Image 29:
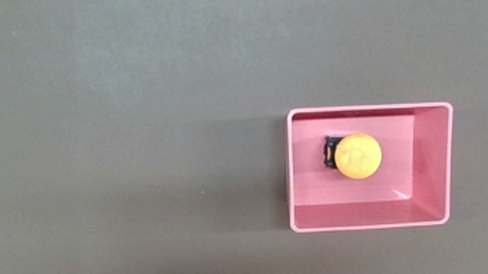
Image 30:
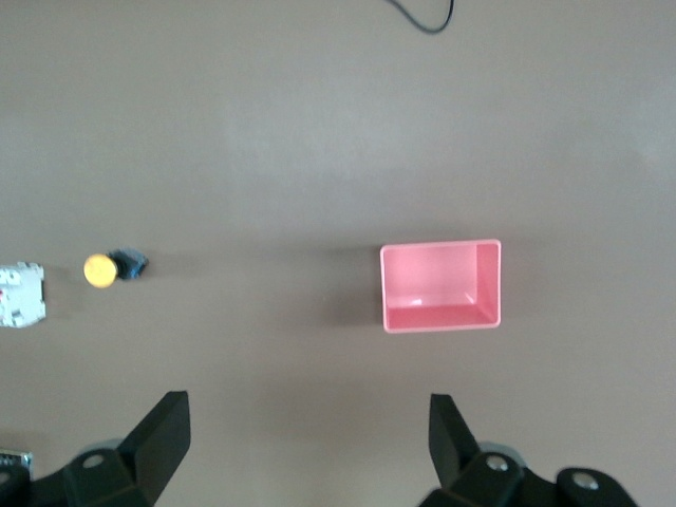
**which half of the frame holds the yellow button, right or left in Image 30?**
Left

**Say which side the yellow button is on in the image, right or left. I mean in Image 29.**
Right

